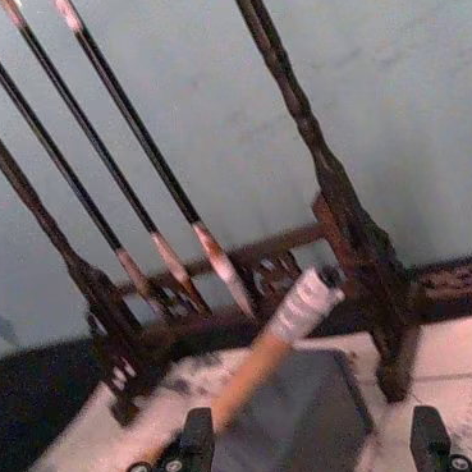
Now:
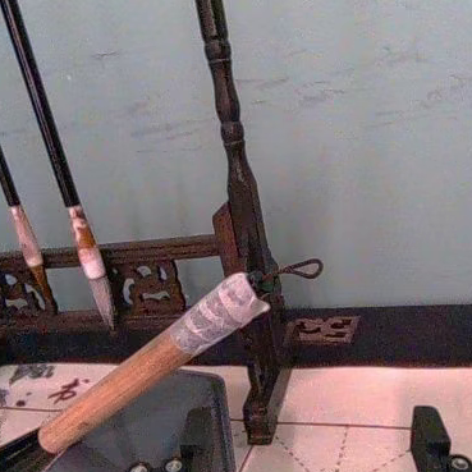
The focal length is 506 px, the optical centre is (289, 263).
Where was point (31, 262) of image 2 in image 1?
[178, 276]
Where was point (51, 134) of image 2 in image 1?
[161, 165]
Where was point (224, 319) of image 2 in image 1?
[307, 311]
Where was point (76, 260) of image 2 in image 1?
[210, 267]
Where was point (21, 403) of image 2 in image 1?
[202, 390]
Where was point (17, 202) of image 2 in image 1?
[154, 229]
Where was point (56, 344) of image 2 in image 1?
[218, 336]
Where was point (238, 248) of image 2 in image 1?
[340, 228]
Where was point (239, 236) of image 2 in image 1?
[338, 217]
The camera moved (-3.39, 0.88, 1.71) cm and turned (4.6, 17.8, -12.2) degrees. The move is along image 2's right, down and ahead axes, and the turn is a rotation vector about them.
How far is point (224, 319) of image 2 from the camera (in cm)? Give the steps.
Same point in image 1: (307, 311)
Lens distortion: small
Without the rotation = (307, 311) rotated by (-4.6, -17.8, 12.2) degrees = (131, 341)
Disparity in x = 131 - 224 = -93 px
Pixels from centre = 131 - 289 = -158 px
Depth = (focal length × move right - pixels from centre × move ahead) / disparity = (506 × (-3.39) - (-158) × 1.71) / (-93) = (-1715.34 - (-270.18)) / (-93) = -1445.16 / (-93) = 15.5 cm
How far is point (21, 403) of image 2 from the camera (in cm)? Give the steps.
Same point in image 1: (202, 390)
Lens distortion: small
Without the rotation = (202, 390) rotated by (-4.6, -17.8, 12.2) degrees = (-13, 410)
Disparity in x = -13 - 21 = -34 px
Pixels from centre = -13 - 289 = -302 px
Depth = (focal length × move right - pixels from centre × move ahead) / disparity = (506 × (-3.39) - (-302) × 1.71) / (-34) = (-1715.34 - (-516.42)) / (-34) = -1198.92 / (-34) = 35.3 cm
